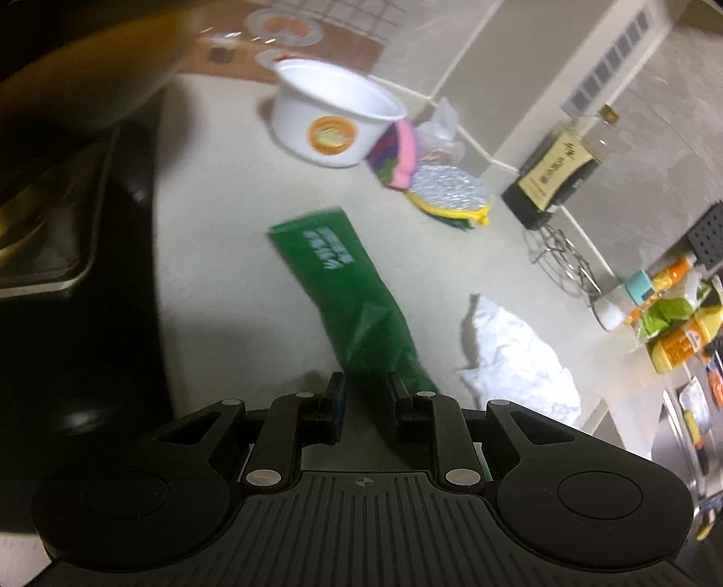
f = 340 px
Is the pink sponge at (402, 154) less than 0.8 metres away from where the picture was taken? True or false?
True
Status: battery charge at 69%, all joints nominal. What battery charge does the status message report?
69%
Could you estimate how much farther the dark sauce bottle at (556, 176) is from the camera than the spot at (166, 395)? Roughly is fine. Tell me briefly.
It's 0.32 metres deeper.
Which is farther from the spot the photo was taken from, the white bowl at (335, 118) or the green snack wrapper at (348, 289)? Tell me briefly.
The white bowl, it's more distant.
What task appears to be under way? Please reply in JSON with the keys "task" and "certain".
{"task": "reaching towards a green item on a countertop, possibly to pick it up", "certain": false}
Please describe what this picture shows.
A black gripper is positioned over a pale kitchen countertop that holds a green item, a crumpled white item, a white container and various bottles and cleaning supplies.
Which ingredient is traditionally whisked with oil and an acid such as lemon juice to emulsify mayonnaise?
Egg yolk
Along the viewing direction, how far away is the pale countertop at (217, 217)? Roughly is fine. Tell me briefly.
Roughly 0.23 metres.
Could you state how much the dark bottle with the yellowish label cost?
The price of the bottle cannot be determined from the photo.
